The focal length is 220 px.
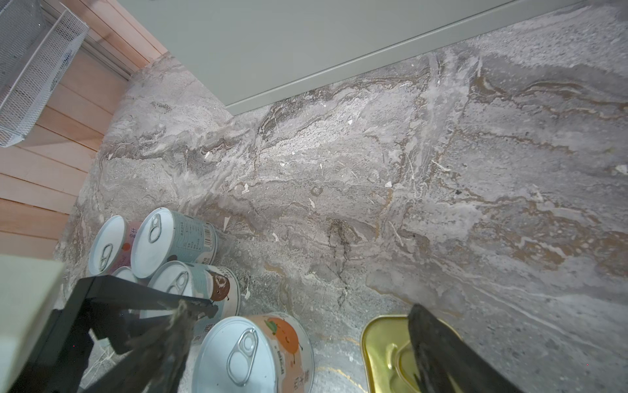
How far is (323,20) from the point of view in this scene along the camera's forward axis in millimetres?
221

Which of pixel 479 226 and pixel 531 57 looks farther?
pixel 531 57

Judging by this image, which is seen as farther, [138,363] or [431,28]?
[431,28]

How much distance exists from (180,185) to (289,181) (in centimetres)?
21.6

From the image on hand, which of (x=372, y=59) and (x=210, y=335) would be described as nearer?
(x=210, y=335)

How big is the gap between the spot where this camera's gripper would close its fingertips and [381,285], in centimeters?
11.7

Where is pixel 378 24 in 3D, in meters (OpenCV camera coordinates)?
(0.081, -0.158, 0.219)

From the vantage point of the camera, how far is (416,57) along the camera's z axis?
0.795 feet

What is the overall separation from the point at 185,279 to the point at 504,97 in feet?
1.065

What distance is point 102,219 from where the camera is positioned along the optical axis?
1.512 ft

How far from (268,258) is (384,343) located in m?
0.142

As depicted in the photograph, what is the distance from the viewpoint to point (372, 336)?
0.135 metres

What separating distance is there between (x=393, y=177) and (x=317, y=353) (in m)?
0.164

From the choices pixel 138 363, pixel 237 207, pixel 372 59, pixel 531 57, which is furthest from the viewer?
pixel 237 207

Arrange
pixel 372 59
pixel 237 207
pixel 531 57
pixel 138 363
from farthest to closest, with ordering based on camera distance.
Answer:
pixel 237 207 → pixel 372 59 → pixel 531 57 → pixel 138 363

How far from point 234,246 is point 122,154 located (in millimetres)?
454

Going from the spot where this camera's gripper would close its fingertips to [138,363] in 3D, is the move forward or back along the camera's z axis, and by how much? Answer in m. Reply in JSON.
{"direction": "back", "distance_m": 0.030}

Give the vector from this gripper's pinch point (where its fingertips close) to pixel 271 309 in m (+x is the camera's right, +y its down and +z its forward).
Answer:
(-0.026, 0.061, 0.128)

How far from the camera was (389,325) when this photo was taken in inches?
5.22

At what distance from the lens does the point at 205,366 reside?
16.6cm

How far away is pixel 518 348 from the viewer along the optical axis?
0.138 metres

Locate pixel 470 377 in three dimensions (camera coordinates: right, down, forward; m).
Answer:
(0.049, 0.049, 0.062)

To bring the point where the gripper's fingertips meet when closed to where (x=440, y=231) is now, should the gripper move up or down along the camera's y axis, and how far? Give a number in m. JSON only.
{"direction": "up", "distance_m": 0.021}

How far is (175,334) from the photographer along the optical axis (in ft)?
0.262

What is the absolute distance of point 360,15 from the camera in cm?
21.4

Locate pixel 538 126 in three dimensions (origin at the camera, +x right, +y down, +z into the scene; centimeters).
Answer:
(18.8, -4.8, 17.1)

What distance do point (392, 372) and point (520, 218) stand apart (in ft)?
0.448
